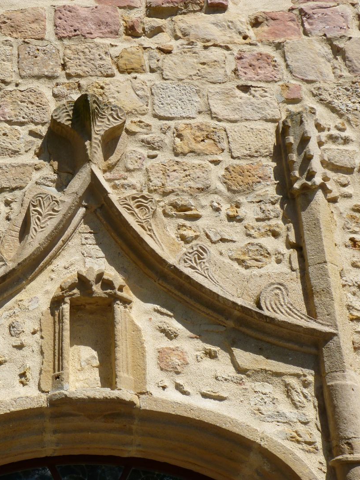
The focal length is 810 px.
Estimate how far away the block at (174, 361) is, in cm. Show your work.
Opposite edges: (157, 361), (188, 361)
Real size ≈ 16.1 cm
Apparent size = 188 - 157 = 31 px
Depth = focal length * real size / apparent size = 810 * 16.1 / 31 = 420.7 cm
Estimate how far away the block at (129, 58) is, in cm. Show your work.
Opposite edges: (116, 61), (145, 61)
Real size ≈ 18.2 cm
Apparent size = 145 - 116 = 29 px
Depth = focal length * real size / apparent size = 810 * 18.2 / 29 = 508.3 cm
